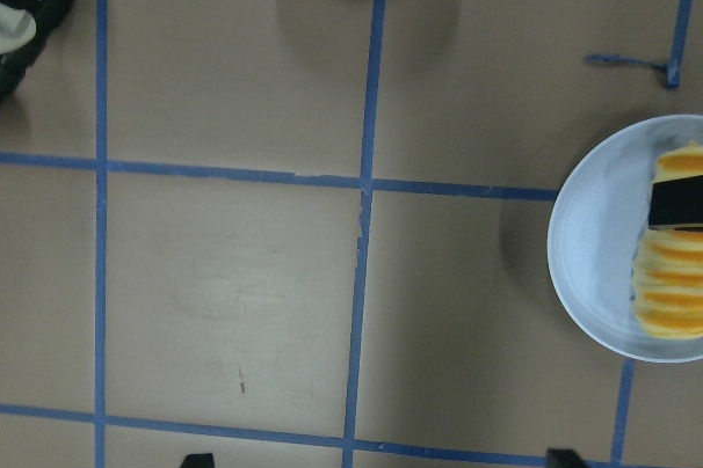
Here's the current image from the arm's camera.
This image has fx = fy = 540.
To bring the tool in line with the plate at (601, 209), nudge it right.
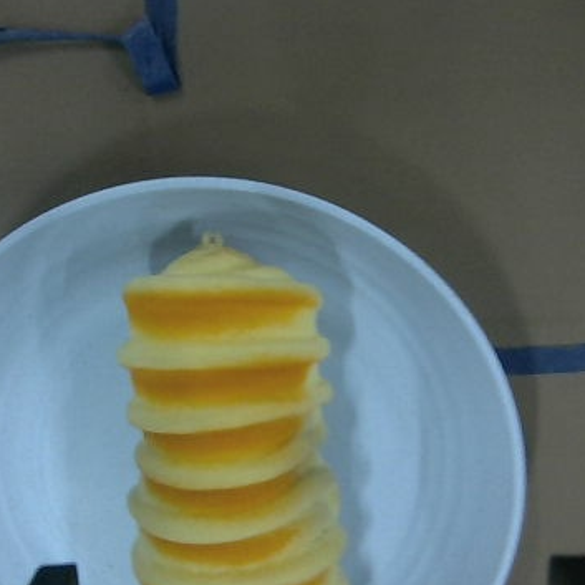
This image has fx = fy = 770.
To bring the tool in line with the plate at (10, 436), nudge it left.
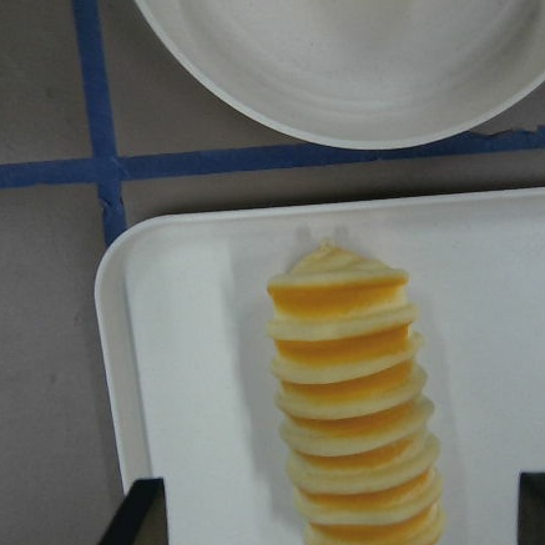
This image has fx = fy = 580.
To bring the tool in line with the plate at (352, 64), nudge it right.
